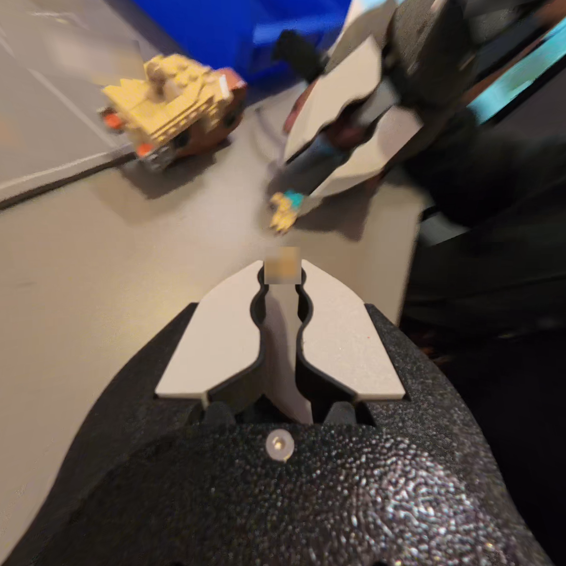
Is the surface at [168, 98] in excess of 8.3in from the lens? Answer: No
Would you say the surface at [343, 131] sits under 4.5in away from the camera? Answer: No
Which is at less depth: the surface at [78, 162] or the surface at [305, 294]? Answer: Closer: the surface at [305, 294]
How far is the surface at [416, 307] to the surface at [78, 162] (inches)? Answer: ~12.4in
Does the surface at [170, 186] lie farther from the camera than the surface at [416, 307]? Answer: No
